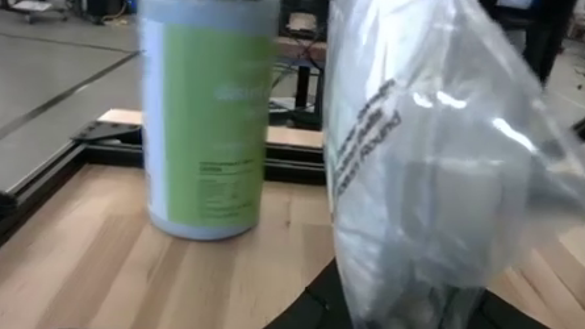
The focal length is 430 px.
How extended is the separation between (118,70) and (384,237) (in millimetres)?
4391

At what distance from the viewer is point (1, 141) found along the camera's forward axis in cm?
256.8

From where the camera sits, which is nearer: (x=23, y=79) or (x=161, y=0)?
(x=161, y=0)

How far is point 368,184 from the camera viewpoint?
6.0cm

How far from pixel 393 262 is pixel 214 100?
306 mm

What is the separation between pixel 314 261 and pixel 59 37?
5209 mm

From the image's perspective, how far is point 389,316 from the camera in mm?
59

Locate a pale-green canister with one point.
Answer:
[201,116]

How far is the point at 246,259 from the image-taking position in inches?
15.11

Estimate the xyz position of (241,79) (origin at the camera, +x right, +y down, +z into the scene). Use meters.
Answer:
(-0.039, -0.067, 0.349)

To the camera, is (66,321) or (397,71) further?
(66,321)

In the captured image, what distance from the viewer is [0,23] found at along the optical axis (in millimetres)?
4973

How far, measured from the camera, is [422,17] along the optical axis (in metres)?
0.061

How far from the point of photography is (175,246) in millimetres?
391

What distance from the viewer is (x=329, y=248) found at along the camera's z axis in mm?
409

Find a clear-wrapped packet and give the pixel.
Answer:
(427,159)

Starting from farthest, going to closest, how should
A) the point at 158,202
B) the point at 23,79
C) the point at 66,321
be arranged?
1. the point at 23,79
2. the point at 158,202
3. the point at 66,321

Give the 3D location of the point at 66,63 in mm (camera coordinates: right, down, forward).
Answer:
(-1974, -878, 4060)

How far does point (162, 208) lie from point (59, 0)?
5.709m
